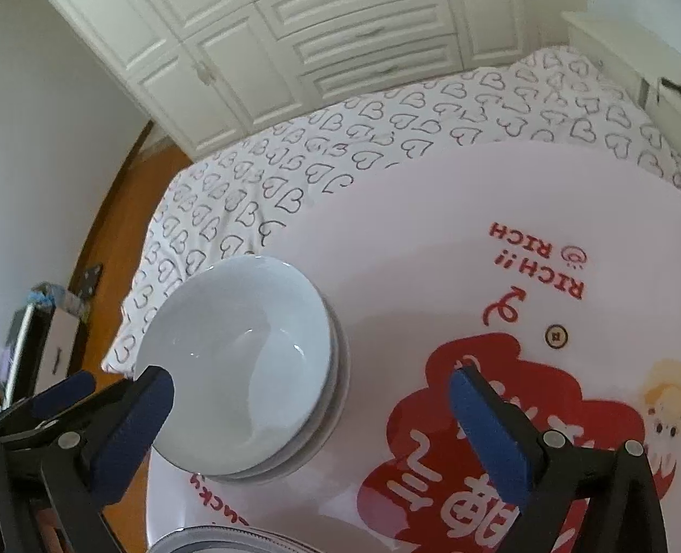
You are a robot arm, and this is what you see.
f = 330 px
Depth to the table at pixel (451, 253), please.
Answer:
23.8 centimeters
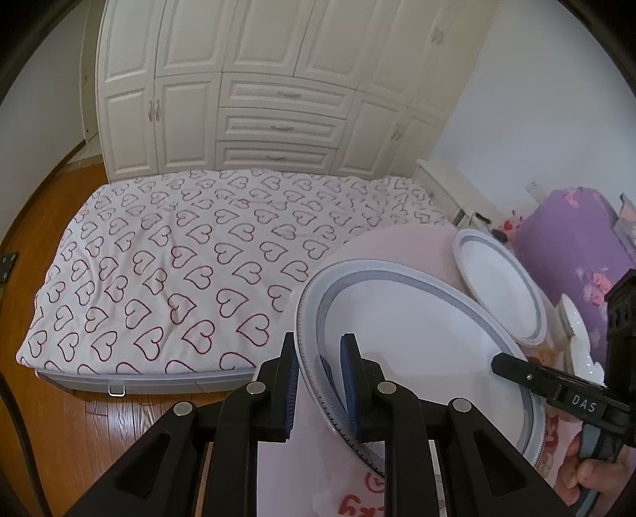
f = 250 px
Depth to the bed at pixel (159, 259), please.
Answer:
66.1 centimeters
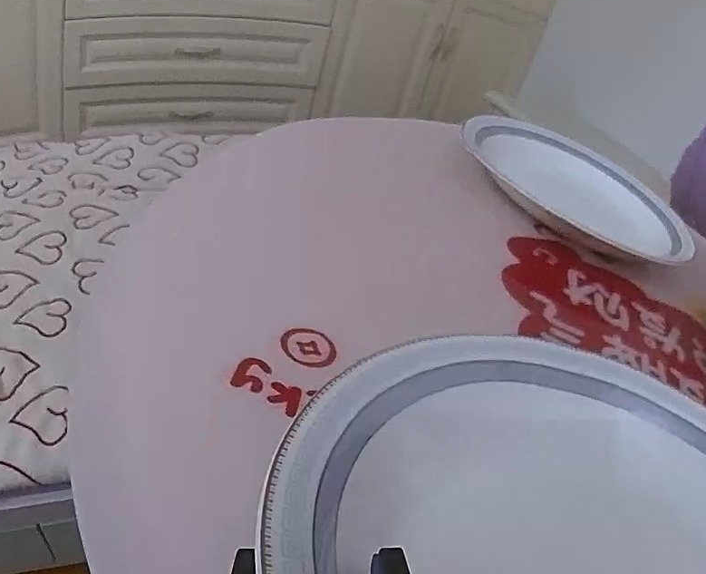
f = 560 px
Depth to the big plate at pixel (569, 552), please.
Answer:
15.5 centimeters
